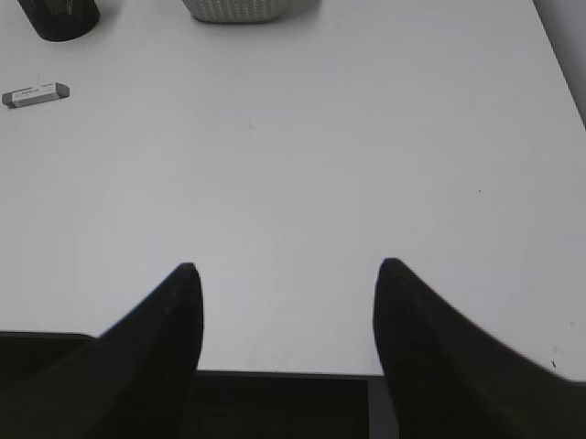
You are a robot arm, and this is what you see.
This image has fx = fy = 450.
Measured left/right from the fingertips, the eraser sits 24.0 cm left.
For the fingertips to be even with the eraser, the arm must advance 37.8 cm.
